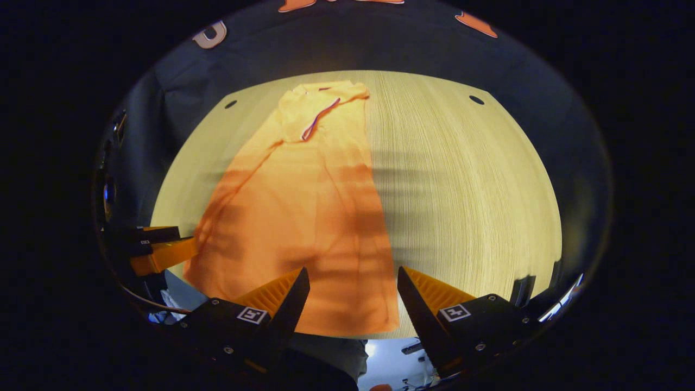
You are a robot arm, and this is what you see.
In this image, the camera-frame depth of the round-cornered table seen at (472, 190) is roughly 22 centimeters.
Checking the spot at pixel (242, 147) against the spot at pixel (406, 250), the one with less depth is the spot at pixel (406, 250).
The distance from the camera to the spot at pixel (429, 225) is 20 centimeters.
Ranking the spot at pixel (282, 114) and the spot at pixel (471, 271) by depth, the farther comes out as the spot at pixel (282, 114).
